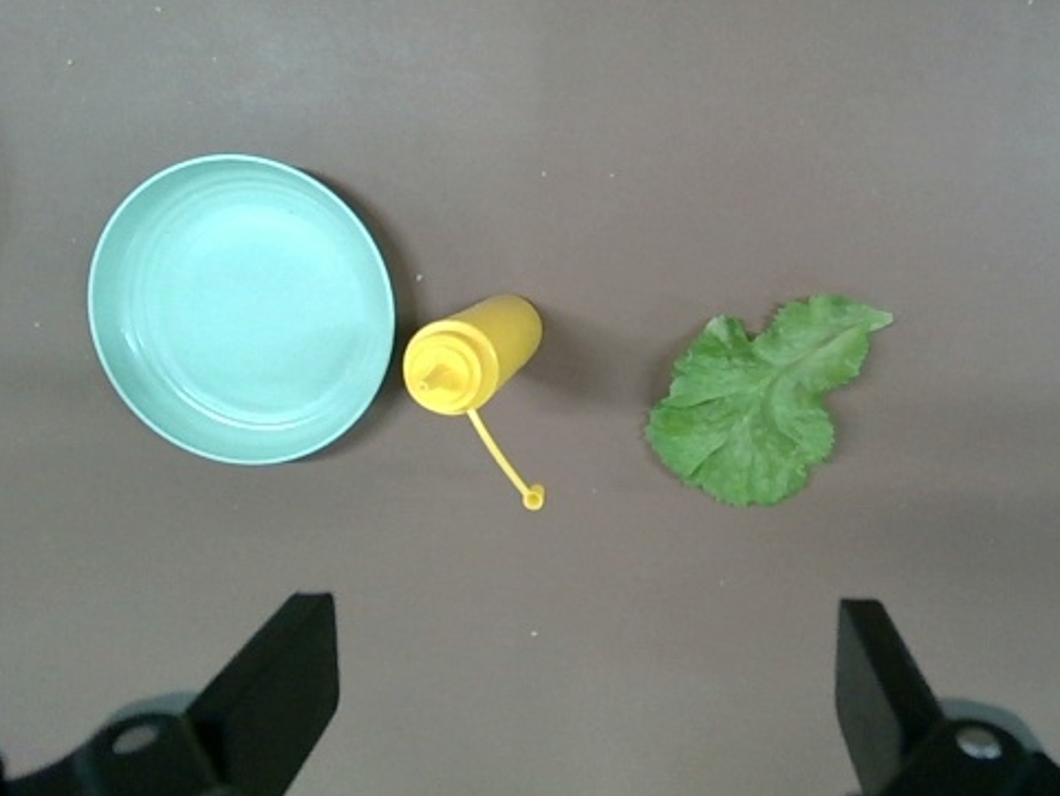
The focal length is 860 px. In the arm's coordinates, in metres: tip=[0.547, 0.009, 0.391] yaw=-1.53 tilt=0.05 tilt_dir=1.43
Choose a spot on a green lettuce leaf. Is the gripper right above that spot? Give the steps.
Green lettuce leaf: at (761, 404)
Going straight down, the gripper lands at: (657, 334)
Offset right in the picture ~ 0.066 m
Offset up in the picture ~ -0.045 m
Picture right, in the arm's axes = (cos(yaw), sin(yaw)) = (cos(-1.53), sin(-1.53)) = (0.041, -0.999)
Picture up, in the arm's axes = (-sin(yaw), cos(yaw)) = (0.999, 0.041)
Move = offset right * picture right + offset up * picture up = 0.066 * (0.041, -0.999) + (-0.045) * (0.999, 0.041) = (-0.042, -0.068) m
Goal = tip + move = (0.547, 0.009) + (-0.042, -0.068) = (0.505, -0.059) m
Distance to move = sqrt((-0.042)**2 + (-0.068)**2) = 0.080 m
Lined up (within 0.02 m)? 0.080 >= 0.02, so no
